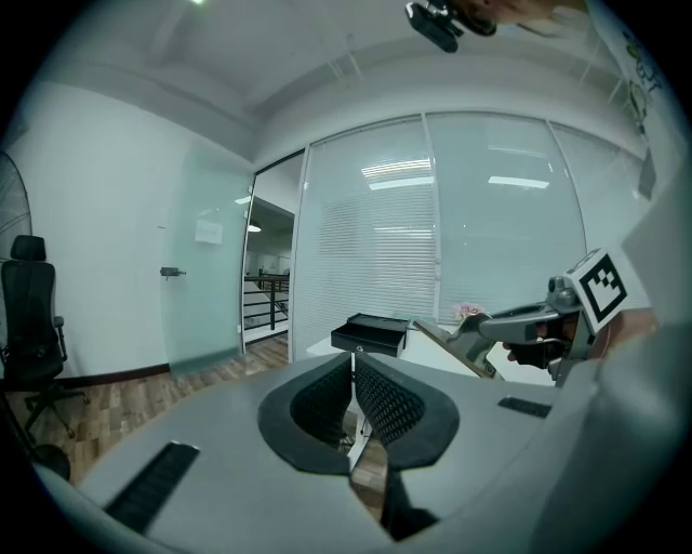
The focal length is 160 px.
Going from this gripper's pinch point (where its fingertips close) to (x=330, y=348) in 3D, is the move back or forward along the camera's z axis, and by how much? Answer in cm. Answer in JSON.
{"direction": "forward", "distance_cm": 41.8}

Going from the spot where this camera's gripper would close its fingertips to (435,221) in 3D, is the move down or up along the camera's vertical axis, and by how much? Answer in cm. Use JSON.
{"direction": "up", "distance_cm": 37.1}

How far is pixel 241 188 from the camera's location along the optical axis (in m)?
1.649

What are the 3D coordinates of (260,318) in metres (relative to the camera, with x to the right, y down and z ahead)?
(-1.344, 0.674, 2.293)

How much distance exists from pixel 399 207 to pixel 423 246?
0.298 metres

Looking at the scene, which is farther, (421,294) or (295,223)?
(295,223)

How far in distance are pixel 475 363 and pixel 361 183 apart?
1228 millimetres

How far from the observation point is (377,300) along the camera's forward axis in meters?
1.011

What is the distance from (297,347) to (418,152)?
69.94 inches

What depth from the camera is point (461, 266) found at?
0.799 meters

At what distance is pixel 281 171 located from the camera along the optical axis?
6.609 ft

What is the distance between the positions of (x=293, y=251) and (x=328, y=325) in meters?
0.683

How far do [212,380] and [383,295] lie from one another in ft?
5.704

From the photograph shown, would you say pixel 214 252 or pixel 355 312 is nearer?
pixel 355 312

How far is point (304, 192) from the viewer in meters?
1.358

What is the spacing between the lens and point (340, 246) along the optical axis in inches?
45.53

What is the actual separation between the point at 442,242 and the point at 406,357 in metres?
0.686

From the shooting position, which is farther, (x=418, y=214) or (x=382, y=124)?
(x=382, y=124)

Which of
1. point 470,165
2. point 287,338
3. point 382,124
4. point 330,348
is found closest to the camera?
point 330,348

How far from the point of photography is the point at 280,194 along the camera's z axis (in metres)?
2.351

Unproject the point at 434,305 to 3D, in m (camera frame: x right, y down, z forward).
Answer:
(0.489, 0.174, 0.849)

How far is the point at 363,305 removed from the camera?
105.0 cm

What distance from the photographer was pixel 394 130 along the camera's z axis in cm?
100.5

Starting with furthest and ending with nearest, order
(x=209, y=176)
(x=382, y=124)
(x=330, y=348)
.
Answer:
(x=209, y=176) → (x=382, y=124) → (x=330, y=348)

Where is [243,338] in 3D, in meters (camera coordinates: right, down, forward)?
(-1.289, 0.788, 1.759)

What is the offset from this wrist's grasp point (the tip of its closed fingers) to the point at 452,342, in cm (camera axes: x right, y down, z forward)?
(14.7, 4.6, 9.6)

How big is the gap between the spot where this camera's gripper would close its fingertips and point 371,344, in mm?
400
